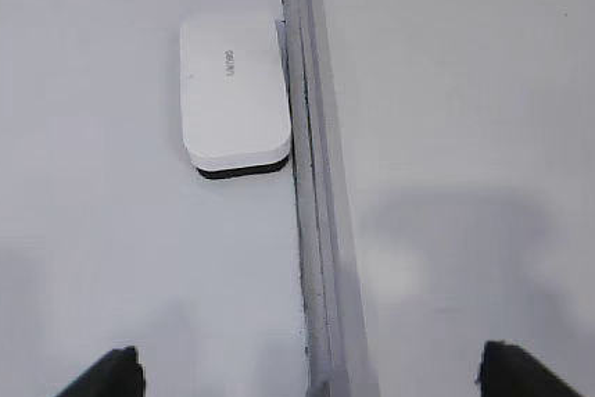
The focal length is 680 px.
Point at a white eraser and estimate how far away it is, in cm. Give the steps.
Location: (233, 90)
Opposite edges: (181, 99), (285, 86)
Size in the image = √((285 - 181)² + (99 - 86)²) = 105 px
Real size ≈ 6.1 cm
Depth = focal length · real size / size in the image = 680 · 6.1 / 105 = 39.5 cm
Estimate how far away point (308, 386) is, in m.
0.324
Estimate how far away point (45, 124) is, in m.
0.436
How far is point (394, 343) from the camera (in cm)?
34.6
